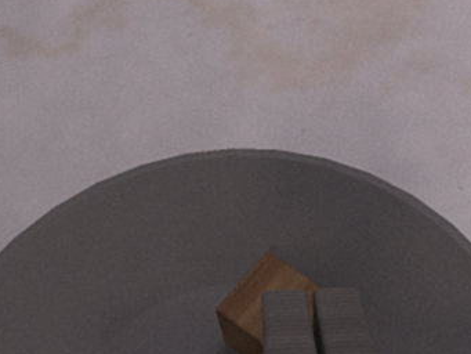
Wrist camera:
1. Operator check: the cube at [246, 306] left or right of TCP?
left
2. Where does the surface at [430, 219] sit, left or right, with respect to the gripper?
right
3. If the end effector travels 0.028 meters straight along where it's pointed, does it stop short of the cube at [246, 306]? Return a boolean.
true
